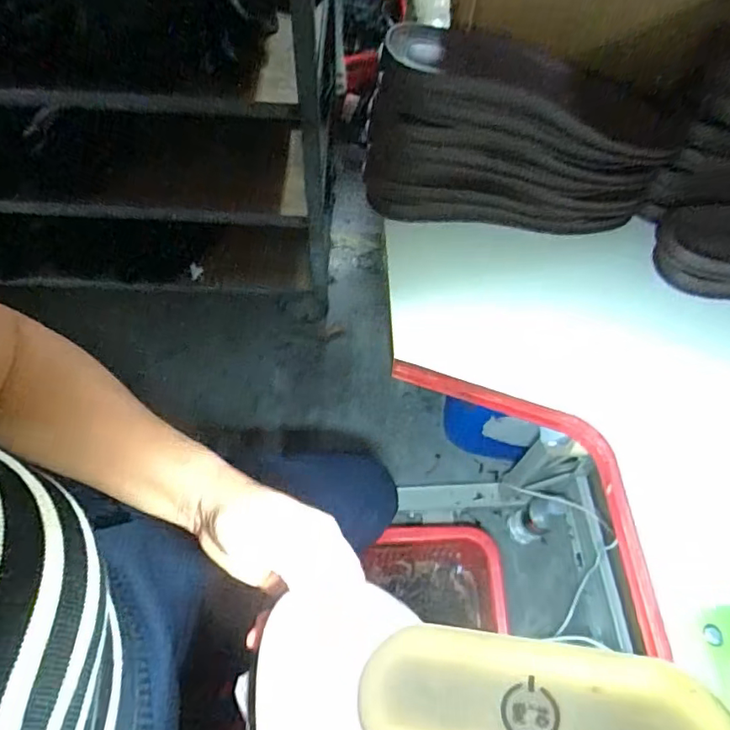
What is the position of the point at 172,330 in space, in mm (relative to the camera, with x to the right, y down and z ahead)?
(-454, -80, 1254)

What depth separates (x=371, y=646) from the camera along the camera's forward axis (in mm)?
309

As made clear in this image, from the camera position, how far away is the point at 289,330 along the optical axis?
127.9cm

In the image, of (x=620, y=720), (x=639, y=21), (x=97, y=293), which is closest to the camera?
(x=620, y=720)

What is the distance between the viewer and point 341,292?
141.1cm

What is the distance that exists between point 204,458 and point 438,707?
27.1 centimetres

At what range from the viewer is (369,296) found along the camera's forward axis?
139.8 centimetres

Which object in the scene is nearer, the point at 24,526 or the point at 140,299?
the point at 24,526

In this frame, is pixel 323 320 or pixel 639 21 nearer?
pixel 639 21

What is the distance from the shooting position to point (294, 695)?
0.953 ft

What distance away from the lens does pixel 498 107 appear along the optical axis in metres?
0.447

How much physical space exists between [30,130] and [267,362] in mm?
646

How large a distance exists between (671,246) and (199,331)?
3.347 feet

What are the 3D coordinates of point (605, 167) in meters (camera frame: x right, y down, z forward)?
(0.223, -0.182, 0.491)

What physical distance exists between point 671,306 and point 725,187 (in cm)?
12.5

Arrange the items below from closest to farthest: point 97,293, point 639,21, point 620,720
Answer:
point 620,720 < point 639,21 < point 97,293

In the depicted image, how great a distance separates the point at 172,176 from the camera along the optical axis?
925 millimetres

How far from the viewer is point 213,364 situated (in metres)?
1.275

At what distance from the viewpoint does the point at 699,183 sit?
51.8 centimetres

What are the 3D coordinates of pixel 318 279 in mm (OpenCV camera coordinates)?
(-108, -198, 1230)

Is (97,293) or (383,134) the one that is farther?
(97,293)

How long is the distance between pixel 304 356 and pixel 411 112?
34.30 inches

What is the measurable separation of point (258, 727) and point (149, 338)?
43.39 inches
